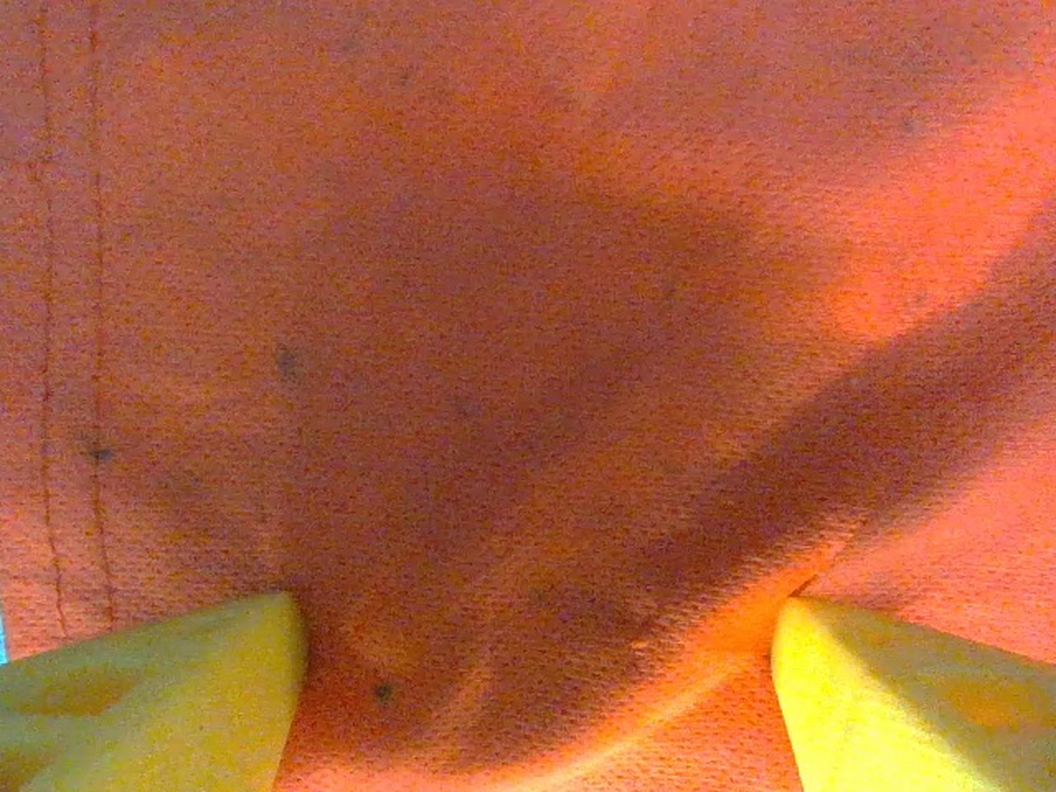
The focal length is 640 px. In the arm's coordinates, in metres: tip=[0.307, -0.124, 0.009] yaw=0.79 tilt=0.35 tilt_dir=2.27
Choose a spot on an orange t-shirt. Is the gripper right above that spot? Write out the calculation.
Orange t-shirt: pixel (528, 329)
Where the gripper would land: (536, 631)
Gap right in the picture ≈ -0.001 m
Gap up in the picture ≈ 0.044 m
Picture right, in the arm's axes = (cos(yaw), sin(yaw)) = (cos(0.79), sin(0.79)) = (0.704, 0.710)
Picture up, in the arm's axes = (-sin(yaw), cos(yaw)) = (-0.710, 0.704)
Move = gap right · picture right + gap up · picture up = -0.001 · (0.704, 0.710) + 0.044 · (-0.710, 0.704) = (-0.032, 0.030) m
New position = tip + move = (0.307, -0.124) + (-0.032, 0.030) = (0.275, -0.094) m
Distance to move = √((-0.032)² + 0.030²) = 0.044 m
Lined up (within 0.02 m)? 0.044 ≥ 0.02, so no
